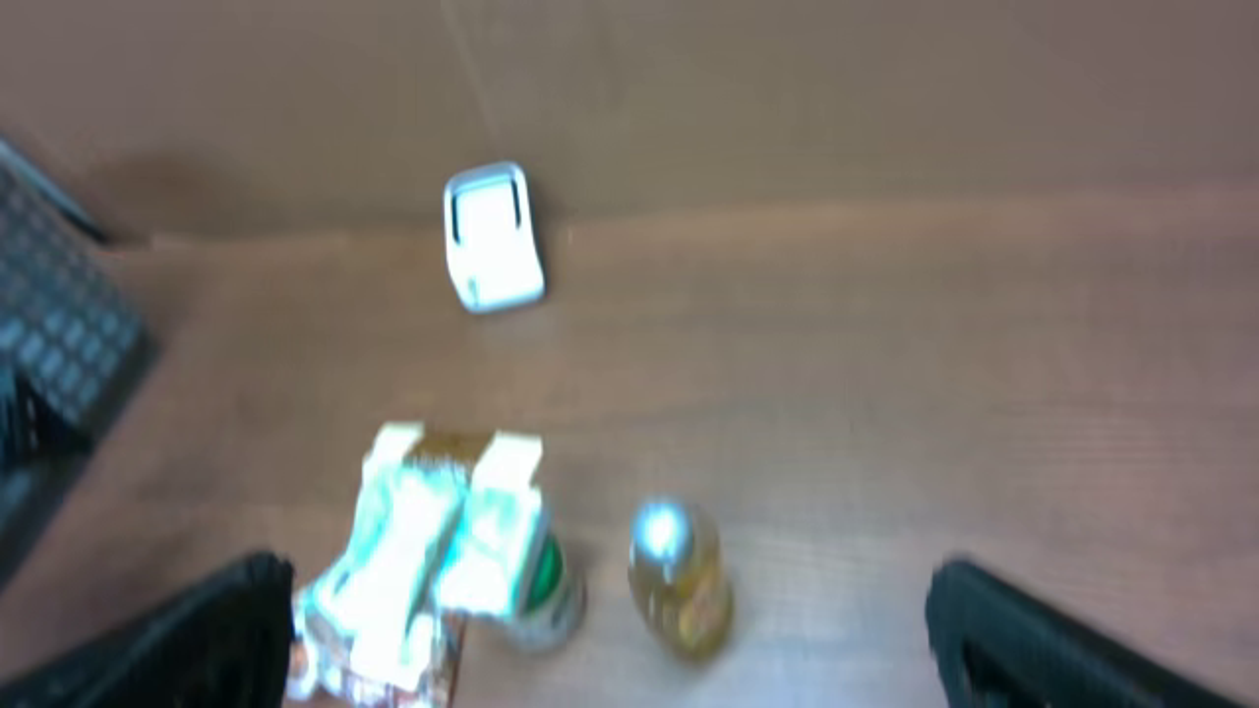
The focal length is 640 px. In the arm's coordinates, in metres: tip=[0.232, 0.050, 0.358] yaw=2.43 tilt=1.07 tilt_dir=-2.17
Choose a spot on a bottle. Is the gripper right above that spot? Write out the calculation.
Bottle: pixel (679, 587)
Where the gripper would land: below the image
Error right in the image ~ -0.018 m
Error up in the image ~ 0.070 m
Image right, in the arm's axes = (cos(yaw), sin(yaw)) = (cos(2.43), sin(2.43)) = (-0.757, 0.653)
Image up, in the arm's axes = (-sin(yaw), cos(yaw)) = (-0.653, -0.757)
Move = error right * image right + error up * image up = -0.018 * (-0.757, 0.653) + 0.070 * (-0.653, -0.757) = (-0.032, -0.065) m
New position = tip + move = (0.232, 0.050) + (-0.032, -0.065) = (0.200, -0.015) m
Length of the move = sqrt((-0.032)**2 + (-0.065)**2) = 0.072 m
Lined up (within 0.02 m)? 0.072 >= 0.02, so no
